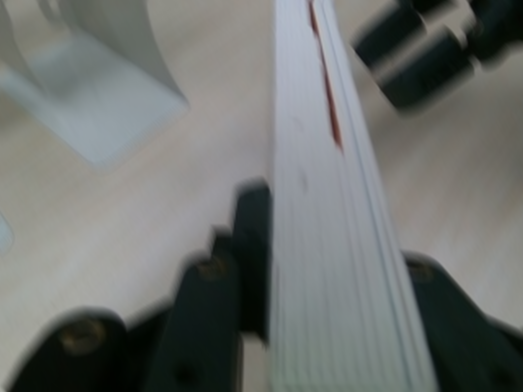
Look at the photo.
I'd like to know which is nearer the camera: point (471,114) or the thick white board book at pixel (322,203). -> The thick white board book at pixel (322,203)
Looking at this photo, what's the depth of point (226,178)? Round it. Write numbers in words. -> Twenty-four centimetres
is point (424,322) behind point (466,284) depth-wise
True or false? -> False
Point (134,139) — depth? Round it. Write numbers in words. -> Twenty-six centimetres
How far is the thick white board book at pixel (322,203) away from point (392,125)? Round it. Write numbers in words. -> Twenty-two centimetres
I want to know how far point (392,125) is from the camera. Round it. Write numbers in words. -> Twenty-seven centimetres
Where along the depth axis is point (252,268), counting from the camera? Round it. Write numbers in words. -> Eight centimetres
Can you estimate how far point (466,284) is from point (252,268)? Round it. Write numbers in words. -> Eighteen centimetres
